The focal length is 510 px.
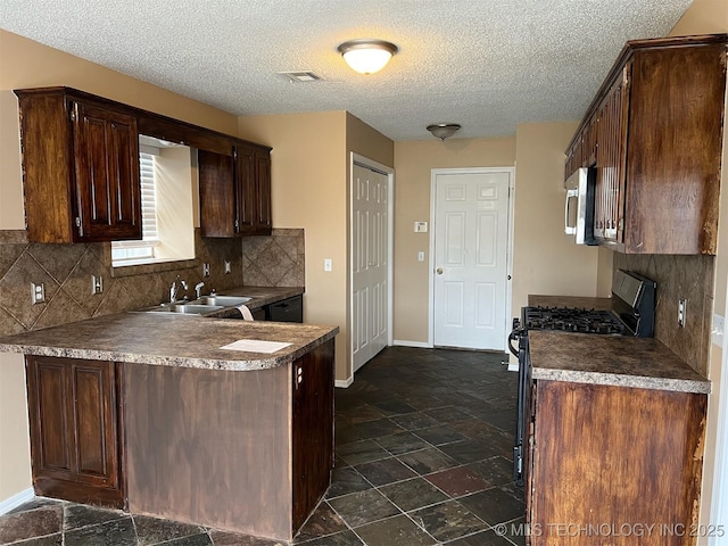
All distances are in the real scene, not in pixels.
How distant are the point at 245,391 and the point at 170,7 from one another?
1.82 meters

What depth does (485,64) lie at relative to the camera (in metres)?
3.18

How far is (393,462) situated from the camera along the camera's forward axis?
10.7 feet

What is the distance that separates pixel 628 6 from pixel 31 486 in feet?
12.7

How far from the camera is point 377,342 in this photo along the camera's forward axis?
5.86 m

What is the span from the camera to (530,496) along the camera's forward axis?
219 cm

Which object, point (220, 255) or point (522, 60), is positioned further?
point (220, 255)

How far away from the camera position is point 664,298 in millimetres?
2586

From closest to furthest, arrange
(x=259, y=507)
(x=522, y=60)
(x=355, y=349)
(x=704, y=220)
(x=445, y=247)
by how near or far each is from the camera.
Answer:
(x=704, y=220) < (x=259, y=507) < (x=522, y=60) < (x=355, y=349) < (x=445, y=247)

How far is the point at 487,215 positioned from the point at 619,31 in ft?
10.9

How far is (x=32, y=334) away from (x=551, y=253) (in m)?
4.26

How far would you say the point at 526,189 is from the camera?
4.99 metres

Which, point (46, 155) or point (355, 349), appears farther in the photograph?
point (355, 349)

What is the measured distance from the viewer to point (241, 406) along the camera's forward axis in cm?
242

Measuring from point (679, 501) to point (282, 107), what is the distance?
385 cm

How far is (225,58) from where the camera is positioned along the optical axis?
10.1ft

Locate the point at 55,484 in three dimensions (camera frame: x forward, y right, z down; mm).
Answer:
(2770, -1666, 1138)

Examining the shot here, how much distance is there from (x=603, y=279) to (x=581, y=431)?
9.20 feet

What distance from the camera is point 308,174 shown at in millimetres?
4656

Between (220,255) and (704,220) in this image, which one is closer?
(704,220)

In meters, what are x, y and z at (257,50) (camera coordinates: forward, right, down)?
(2.95, -0.61, -1.28)

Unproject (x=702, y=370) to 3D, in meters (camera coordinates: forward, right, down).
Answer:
(2.01, 1.32, 0.38)

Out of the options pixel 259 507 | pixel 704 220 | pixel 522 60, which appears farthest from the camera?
pixel 522 60
